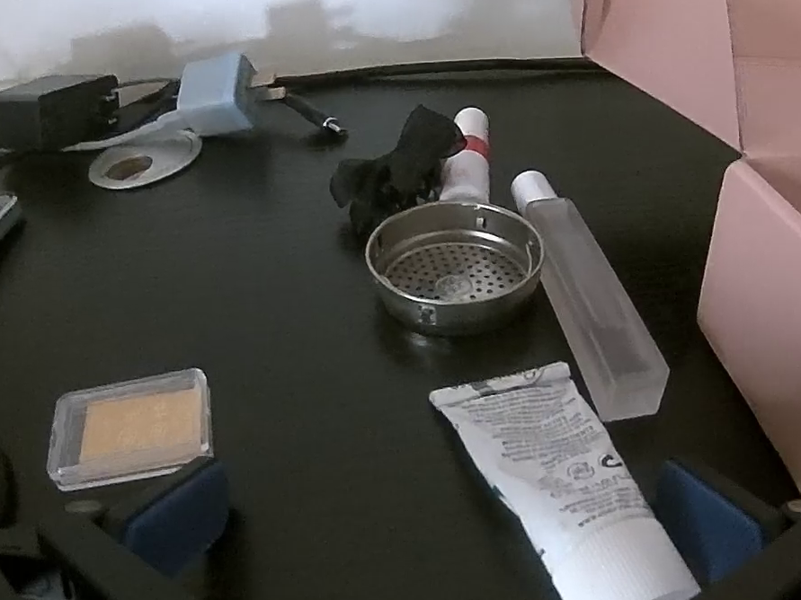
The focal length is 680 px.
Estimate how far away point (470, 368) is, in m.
0.188
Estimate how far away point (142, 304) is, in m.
0.212
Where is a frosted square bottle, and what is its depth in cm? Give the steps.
Position in the image: (590, 297)
Endpoints: (553, 308), (619, 280)
Apparent size = √((619 − 553)² + (308 − 280)²) = 72 px
Physical size ≈ 2.1 cm
Distance from the camera = focal length × physical size ÷ apparent size = 680 × 2.1 ÷ 72 = 19.8 cm
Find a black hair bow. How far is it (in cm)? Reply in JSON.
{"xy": [396, 167], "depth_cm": 22.4}
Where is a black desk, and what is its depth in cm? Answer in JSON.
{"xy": [280, 279], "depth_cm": 22.2}
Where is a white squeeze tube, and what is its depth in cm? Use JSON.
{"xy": [554, 486], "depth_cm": 14.2}
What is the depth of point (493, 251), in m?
0.225
